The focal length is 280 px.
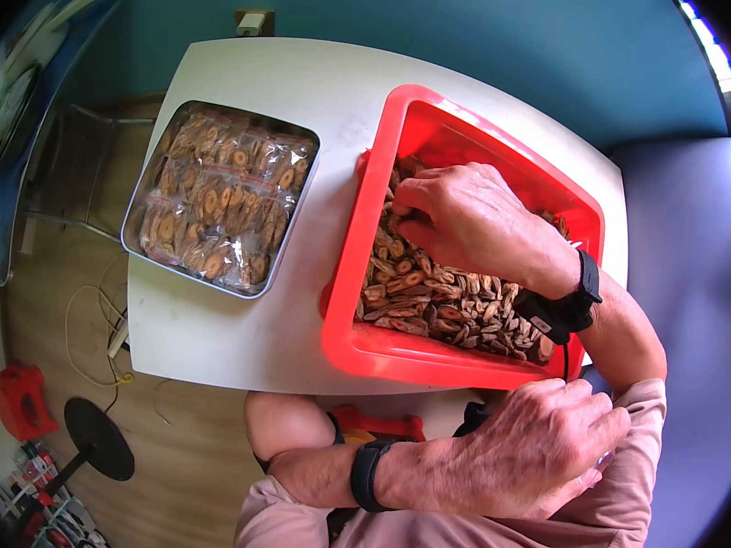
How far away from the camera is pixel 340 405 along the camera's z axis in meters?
0.76

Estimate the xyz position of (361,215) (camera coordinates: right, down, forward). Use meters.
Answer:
(-0.002, -0.039, 0.184)

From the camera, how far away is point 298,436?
0.926 ft

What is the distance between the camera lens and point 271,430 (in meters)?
0.28

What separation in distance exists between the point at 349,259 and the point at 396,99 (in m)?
0.13

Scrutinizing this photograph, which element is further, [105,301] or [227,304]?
[105,301]

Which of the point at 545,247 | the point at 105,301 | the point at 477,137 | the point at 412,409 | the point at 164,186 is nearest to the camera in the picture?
the point at 545,247

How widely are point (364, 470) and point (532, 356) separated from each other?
0.23 metres

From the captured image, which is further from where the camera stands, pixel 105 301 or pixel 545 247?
pixel 105 301

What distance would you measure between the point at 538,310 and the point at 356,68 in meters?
0.38

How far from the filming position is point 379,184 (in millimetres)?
188

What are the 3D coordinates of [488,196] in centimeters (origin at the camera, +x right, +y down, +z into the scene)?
(8.9, -5.6, 18.3)

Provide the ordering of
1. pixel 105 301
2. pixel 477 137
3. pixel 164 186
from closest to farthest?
pixel 477 137 → pixel 164 186 → pixel 105 301

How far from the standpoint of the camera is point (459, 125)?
0.693ft

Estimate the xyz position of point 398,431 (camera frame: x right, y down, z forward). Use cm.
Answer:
(9.7, 44.5, 70.2)

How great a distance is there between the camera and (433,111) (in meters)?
0.20

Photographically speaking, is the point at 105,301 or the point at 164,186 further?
the point at 105,301

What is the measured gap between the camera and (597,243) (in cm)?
25.4

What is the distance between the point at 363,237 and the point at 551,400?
161 millimetres

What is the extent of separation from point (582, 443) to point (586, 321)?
10.9 cm

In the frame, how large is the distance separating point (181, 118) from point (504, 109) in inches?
19.33

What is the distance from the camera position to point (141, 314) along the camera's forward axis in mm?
262

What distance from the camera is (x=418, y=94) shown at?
19.1cm
